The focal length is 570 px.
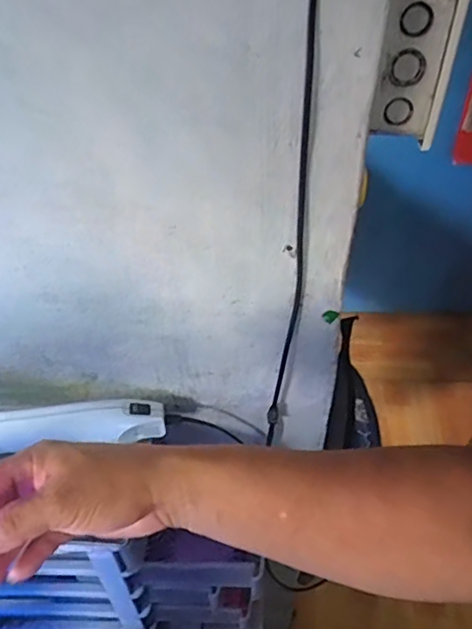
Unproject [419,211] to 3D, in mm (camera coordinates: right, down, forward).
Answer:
(509, -284, 1564)

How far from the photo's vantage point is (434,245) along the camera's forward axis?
65.16 inches

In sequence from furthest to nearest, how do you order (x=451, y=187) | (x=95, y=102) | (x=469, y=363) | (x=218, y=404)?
(x=469, y=363)
(x=451, y=187)
(x=218, y=404)
(x=95, y=102)

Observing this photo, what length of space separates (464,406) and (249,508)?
4.550 feet

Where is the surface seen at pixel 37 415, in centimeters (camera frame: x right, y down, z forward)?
(-19.6, 10.1, 57.4)

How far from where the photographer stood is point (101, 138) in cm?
40.8

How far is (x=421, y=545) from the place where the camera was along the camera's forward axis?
334 millimetres

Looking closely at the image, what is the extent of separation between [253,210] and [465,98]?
1.011 meters

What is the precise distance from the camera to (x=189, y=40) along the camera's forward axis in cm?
35.8

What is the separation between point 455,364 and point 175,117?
57.56 inches

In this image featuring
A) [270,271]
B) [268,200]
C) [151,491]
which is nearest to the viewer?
[151,491]

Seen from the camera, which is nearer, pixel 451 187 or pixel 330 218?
pixel 330 218

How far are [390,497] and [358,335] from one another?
139.5 cm

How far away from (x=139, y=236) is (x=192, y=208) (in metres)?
0.052

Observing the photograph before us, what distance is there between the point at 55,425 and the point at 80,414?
0.085ft

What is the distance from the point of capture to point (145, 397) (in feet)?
2.005

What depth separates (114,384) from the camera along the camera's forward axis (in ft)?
1.969

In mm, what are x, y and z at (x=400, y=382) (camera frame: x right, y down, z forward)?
(486, 200, 1633)

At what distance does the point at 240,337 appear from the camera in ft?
1.812

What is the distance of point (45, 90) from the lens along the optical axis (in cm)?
38.5

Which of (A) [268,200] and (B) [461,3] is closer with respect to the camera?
(B) [461,3]

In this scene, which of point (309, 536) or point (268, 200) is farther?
point (268, 200)

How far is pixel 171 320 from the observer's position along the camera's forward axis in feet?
1.761
